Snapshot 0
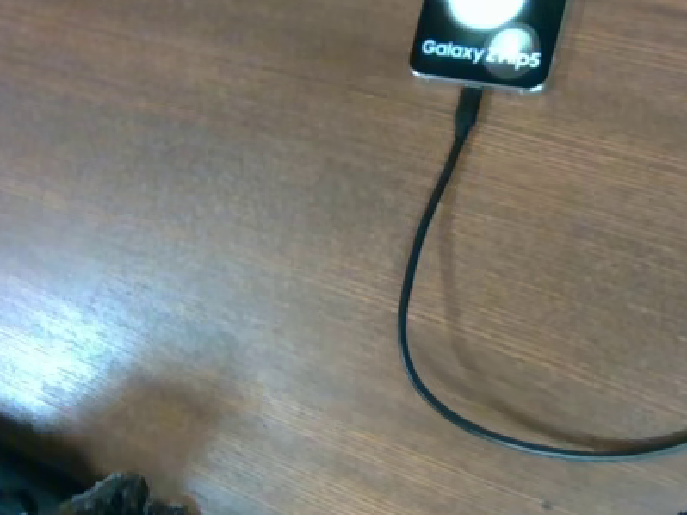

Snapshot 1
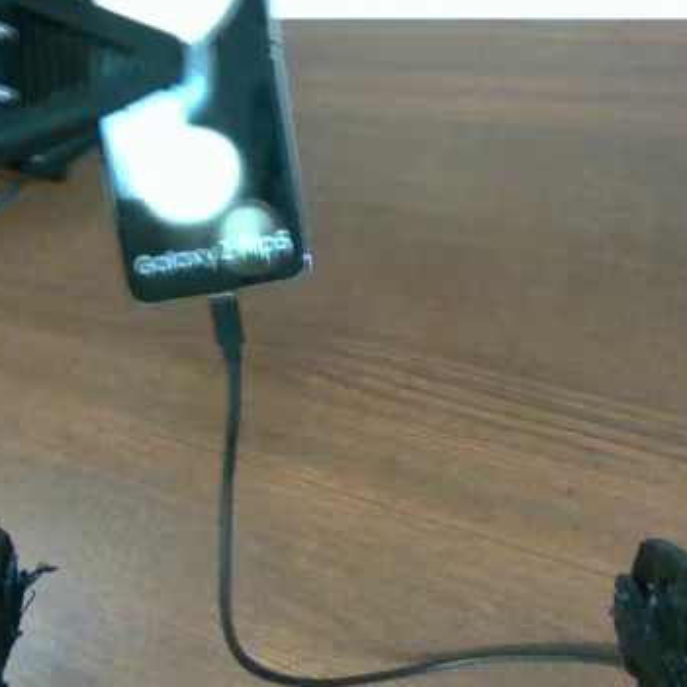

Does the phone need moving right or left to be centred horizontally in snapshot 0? Left
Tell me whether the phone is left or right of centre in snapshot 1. Left
